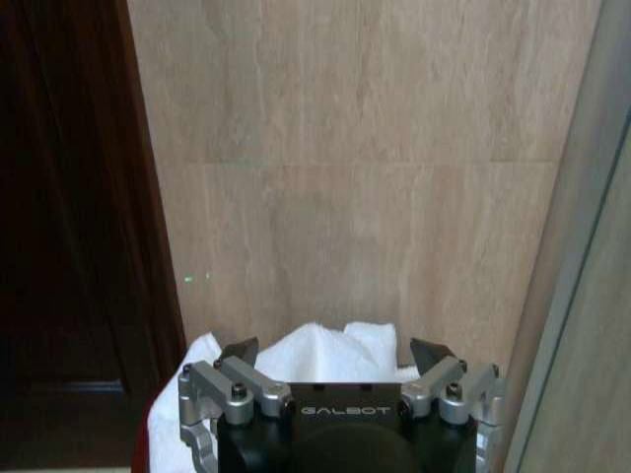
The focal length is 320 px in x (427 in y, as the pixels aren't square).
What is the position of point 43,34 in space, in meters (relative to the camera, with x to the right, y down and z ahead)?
(-0.348, -0.195, 0.401)

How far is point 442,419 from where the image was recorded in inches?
5.07

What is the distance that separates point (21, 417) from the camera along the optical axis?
63.4 centimetres

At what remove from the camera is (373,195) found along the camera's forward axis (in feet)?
1.229

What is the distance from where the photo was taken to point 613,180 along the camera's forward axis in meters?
0.326

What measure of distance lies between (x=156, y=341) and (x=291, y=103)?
0.327 m

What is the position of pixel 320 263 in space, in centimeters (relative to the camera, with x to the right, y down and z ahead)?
(0.1, 2.1, 40.3)

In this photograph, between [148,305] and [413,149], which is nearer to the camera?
[413,149]

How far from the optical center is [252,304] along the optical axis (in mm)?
423

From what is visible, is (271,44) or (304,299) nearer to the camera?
(271,44)

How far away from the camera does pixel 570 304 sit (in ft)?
1.240

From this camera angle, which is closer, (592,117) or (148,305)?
(592,117)

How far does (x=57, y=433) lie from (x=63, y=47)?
1.841ft

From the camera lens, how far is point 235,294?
417mm

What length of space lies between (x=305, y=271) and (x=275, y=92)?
0.541ft

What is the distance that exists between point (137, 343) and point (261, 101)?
416mm

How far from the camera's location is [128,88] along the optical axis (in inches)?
13.24

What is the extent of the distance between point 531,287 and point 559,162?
11.6cm

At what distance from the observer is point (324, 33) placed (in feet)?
1.045

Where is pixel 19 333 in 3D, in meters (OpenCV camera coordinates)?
(-0.535, 0.124, 0.565)

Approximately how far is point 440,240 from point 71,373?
66.2 cm
